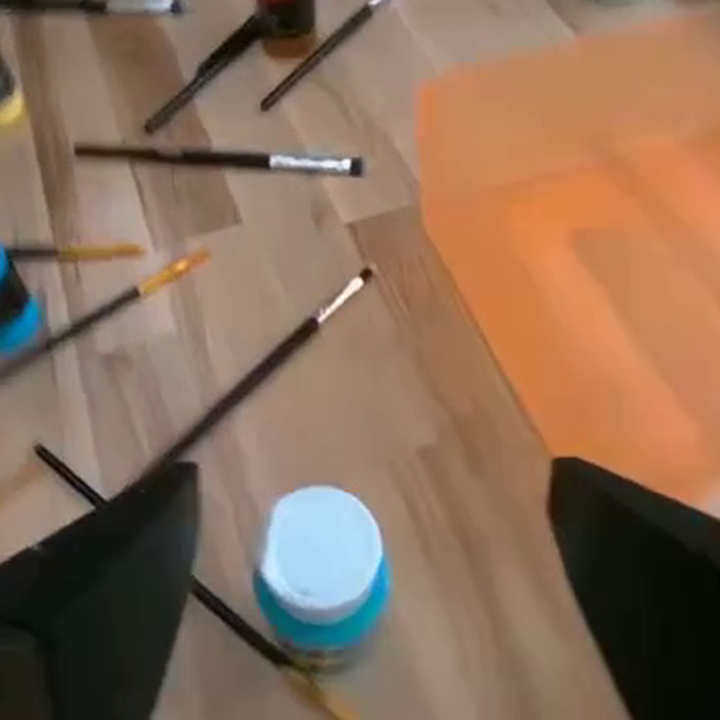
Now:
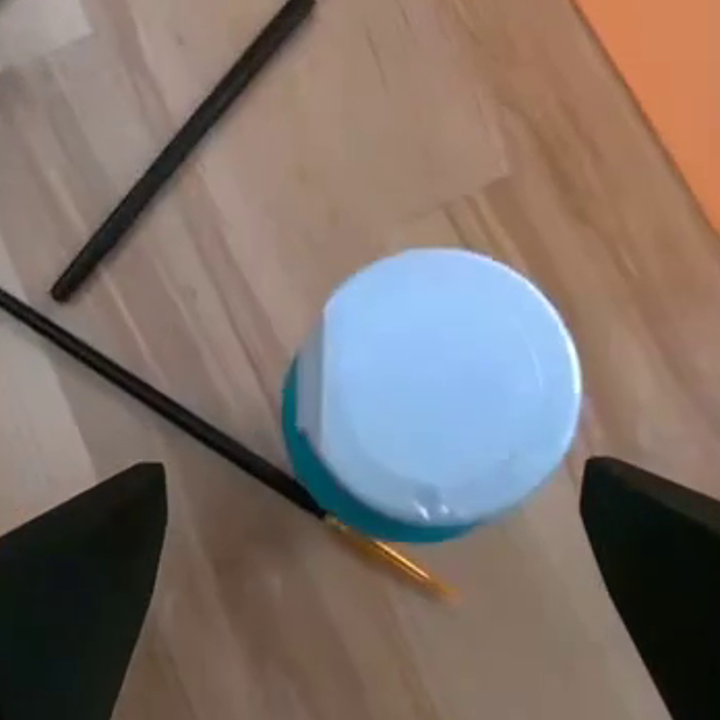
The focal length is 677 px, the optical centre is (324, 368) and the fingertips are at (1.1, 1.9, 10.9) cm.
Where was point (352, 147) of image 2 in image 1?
[333, 418]
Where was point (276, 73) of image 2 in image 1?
[289, 367]
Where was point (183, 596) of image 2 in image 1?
out of view
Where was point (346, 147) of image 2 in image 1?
[329, 417]
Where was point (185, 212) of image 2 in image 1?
[217, 449]
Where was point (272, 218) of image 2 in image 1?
[274, 458]
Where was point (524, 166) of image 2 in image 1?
[447, 440]
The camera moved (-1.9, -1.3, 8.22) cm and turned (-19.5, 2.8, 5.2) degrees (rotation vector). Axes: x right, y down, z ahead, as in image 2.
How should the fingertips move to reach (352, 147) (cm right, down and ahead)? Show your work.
In image 1: (333, 418)
Lens distortion: small
With the camera's turn undone = (333, 418) rotated by (19.5, -2.8, -5.2) degrees = (293, 184)
Disparity in x = 293 - 352 = -59 px
Pixels from centre = 293 - 324 = -31 px
Depth = (focal length * move right - pixels from centre * move ahead) / disparity = (677 * (-1.9) - (-31) * 8.22) / (-59) = (-1286.3 - (-254.82)) / (-59) = -1031.48 / (-59) = 17.5 cm
Right of the camera = (x - centre x) * depth / focal length = (352 - 324) * 17.5 / 677 = 0.7 cm
Down from the camera = (y - centre y) * depth / focal length = (147 - 368) * 17.5 / 677 = -5.7 cm
Offset = (right, down, depth) - fingertips = (0.7, -5.7, 17.5) - (1.1, 1.9, 10.9) = (-0.4, -7.6, 6.6) cm
Between the fingers? no
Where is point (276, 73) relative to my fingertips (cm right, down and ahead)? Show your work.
In image 1: (289, 367)
Lens distortion: small
With the camera's turn undone = (289, 367) rotated by (19.5, -2.8, -5.2) degrees = (241, 132)
Disparity in y = 132 - 73 = 59 px
Pixels from centre = 132 - 368 = -236 px
Depth = (focal length * move down - pixels from centre * move ahead) / disparity = (677 * (-1.3) - (-236) * 8.22) / 59 = (-880.1 - (-1939.92)) / 59 = 1059.82 / 59 = 18.0 cm
Right of the camera = (x - centre x) * depth / focal length = (276 - 324) * 18.0 / 677 = -1.3 cm
Down from the camera = (y - centre y) * depth / focal length = (73 - 368) * 18.0 / 677 = -7.8 cm
Offset = (right, down, depth) - fingertips = (-1.3, -7.8, 18.0) - (1.1, 1.9, 10.9) = (-2.4, -9.7, 7.1) cm
Between the fingers? no
